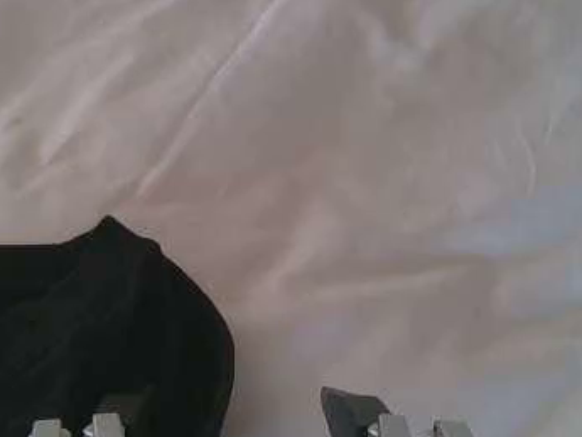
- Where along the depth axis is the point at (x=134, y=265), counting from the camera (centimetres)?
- 27.5 cm
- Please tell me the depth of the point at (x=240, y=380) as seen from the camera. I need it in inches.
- 9.8 in
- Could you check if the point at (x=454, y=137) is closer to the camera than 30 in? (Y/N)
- Y
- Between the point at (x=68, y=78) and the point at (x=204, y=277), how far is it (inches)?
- 7.1 in
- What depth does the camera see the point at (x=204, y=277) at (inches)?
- 11.2 in
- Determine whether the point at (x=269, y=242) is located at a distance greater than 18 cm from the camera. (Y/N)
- Y
